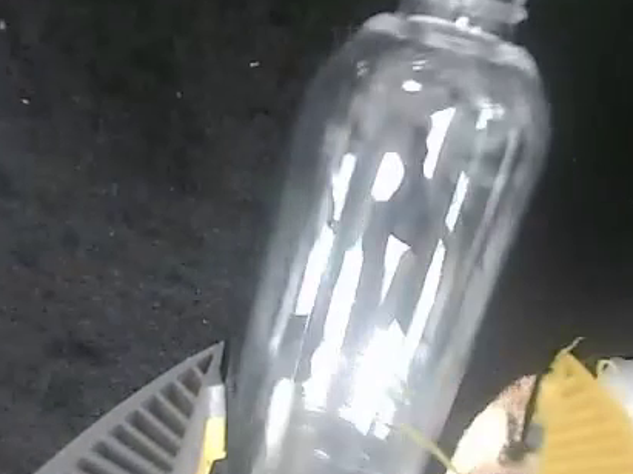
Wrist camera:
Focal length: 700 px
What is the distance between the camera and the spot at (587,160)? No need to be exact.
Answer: Approx. 152 millimeters.
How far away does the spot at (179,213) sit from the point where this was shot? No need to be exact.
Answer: Approx. 151 millimeters.
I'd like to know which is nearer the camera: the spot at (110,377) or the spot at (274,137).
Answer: The spot at (274,137).
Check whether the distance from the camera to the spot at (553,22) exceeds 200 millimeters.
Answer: No.
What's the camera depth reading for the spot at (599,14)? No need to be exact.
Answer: Approx. 139 millimeters.
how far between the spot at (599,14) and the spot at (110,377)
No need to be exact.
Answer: Approx. 133 millimeters.
